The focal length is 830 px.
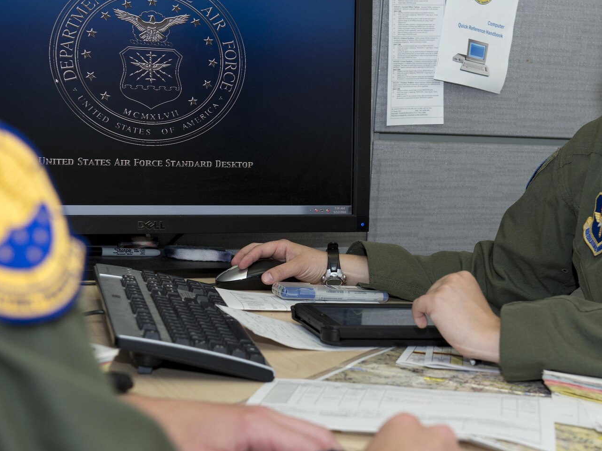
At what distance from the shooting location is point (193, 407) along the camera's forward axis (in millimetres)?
593

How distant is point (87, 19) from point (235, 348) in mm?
711

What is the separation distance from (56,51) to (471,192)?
2.58ft

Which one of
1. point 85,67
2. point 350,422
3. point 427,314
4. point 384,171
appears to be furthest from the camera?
point 384,171

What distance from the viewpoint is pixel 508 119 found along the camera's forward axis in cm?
158

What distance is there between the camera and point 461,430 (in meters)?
0.64

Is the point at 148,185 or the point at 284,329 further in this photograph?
the point at 148,185

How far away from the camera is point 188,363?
2.59ft

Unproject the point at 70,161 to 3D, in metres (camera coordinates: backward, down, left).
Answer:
(-1.30, -0.10, 0.35)

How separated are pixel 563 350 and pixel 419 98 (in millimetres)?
779

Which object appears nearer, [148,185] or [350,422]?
[350,422]

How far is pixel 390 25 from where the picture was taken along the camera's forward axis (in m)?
1.50

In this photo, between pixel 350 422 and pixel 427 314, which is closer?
pixel 350 422

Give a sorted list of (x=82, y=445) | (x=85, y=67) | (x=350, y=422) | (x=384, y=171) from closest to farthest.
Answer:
1. (x=82, y=445)
2. (x=350, y=422)
3. (x=85, y=67)
4. (x=384, y=171)

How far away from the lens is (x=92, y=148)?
1.31 meters

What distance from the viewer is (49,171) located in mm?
1293

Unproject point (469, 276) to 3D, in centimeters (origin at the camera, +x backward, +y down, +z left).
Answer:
(-99, 6, -20)

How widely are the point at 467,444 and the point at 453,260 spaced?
2.43 feet

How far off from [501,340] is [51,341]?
61cm

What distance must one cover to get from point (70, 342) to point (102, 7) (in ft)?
3.48

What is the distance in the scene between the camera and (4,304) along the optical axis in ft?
1.01

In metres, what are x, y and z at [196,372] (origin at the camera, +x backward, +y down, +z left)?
(-0.82, 0.14, 0.10)

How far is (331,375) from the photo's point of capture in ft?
2.68
